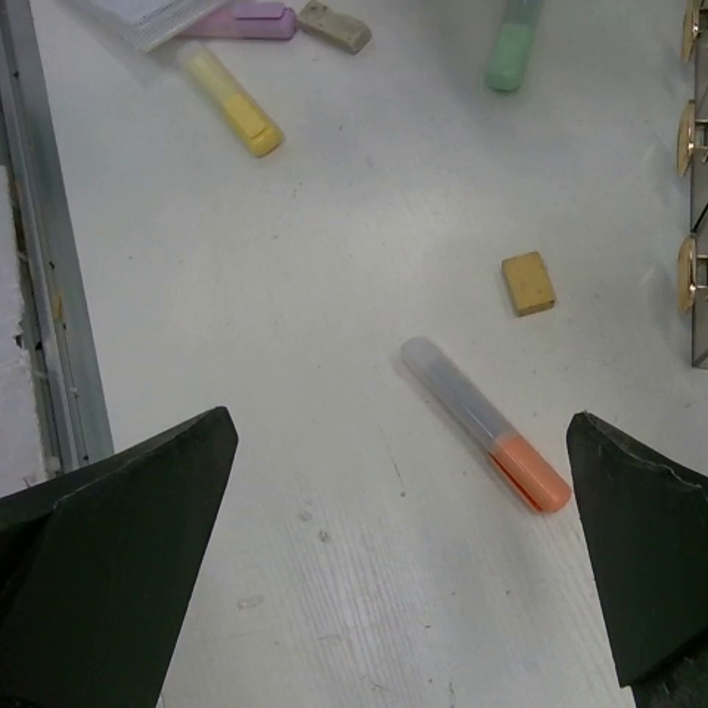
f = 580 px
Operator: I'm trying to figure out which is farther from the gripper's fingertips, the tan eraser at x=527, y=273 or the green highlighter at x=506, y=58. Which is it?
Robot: green highlighter
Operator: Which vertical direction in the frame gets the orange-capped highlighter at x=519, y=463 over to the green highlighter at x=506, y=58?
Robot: up
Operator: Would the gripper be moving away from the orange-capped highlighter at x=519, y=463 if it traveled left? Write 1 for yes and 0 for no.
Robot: 1
